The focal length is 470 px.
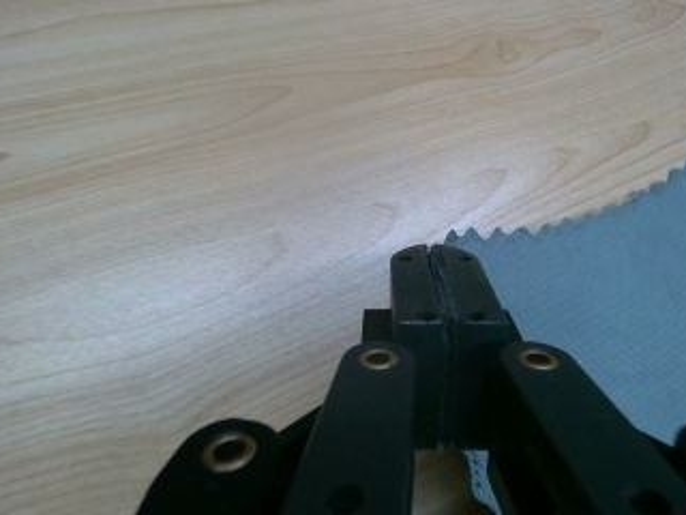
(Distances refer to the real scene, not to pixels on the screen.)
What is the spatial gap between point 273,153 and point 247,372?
0.080 m

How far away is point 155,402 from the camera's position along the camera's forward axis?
139 mm

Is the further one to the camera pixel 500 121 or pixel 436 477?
pixel 500 121

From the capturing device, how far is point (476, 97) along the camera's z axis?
0.199 m

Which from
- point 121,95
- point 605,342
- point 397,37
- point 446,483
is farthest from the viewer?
point 397,37

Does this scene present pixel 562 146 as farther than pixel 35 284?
Yes

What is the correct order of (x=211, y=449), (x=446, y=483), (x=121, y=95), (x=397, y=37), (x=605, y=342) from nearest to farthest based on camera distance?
1. (x=211, y=449)
2. (x=446, y=483)
3. (x=605, y=342)
4. (x=121, y=95)
5. (x=397, y=37)

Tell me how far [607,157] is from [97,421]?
0.213m

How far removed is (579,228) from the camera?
173 millimetres

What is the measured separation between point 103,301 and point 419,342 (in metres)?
0.110

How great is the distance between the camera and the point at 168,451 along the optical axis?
0.134m

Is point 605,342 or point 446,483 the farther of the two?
point 605,342

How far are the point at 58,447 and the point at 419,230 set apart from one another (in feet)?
0.417

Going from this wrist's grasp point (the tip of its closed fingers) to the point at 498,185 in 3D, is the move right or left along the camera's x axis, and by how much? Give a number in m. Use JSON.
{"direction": "right", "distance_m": 0.043}

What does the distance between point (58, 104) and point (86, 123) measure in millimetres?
13

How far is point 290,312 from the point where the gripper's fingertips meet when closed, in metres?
0.056

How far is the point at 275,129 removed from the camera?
0.592 feet

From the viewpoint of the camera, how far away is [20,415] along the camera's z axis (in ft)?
0.441

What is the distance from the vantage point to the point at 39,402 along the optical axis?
0.136 metres

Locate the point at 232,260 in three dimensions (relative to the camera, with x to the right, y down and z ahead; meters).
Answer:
(-0.036, 0.001, 0.158)

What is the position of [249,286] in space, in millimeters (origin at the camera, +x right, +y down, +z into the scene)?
(-30, 9, 155)

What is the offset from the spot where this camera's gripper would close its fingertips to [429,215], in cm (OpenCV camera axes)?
(1.3, -2.3, 6.1)

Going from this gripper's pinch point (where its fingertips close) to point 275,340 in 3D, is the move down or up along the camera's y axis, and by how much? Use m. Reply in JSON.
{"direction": "down", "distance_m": 0.018}

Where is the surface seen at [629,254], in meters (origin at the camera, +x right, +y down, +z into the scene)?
(0.107, -0.001, 0.165)

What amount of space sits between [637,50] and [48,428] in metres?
0.291

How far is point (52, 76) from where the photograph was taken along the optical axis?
7.05 inches

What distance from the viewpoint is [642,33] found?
230 millimetres
